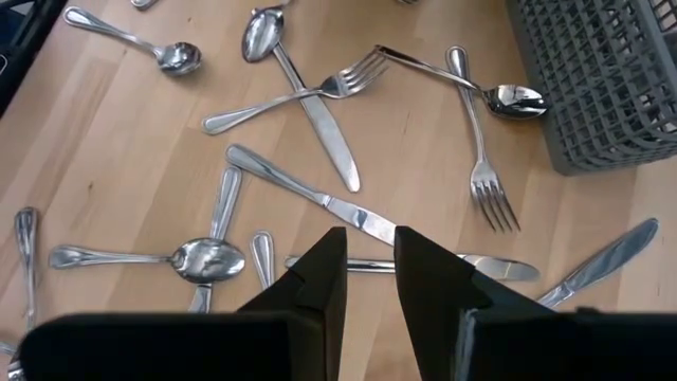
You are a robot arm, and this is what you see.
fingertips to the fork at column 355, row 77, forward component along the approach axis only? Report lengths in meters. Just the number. 0.267
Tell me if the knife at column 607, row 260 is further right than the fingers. Yes.
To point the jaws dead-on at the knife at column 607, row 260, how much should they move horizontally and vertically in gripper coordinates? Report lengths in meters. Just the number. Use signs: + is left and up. -0.227, -0.107
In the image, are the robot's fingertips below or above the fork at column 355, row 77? Below.
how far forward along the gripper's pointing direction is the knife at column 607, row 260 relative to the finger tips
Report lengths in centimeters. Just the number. 16.1
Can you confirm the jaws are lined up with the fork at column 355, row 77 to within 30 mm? No.
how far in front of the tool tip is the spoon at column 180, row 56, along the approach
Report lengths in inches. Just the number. 10.5
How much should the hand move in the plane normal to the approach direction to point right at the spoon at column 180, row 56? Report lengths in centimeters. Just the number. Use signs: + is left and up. +16.5, +6.0
